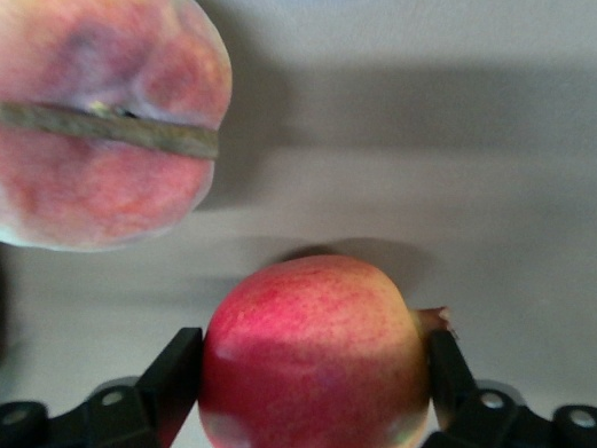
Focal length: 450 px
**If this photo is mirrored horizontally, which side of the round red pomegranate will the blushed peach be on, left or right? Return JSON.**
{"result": "right"}

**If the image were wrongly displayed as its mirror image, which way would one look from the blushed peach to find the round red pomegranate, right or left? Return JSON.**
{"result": "left"}

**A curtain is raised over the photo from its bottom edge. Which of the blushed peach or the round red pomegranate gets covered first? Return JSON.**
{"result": "the round red pomegranate"}

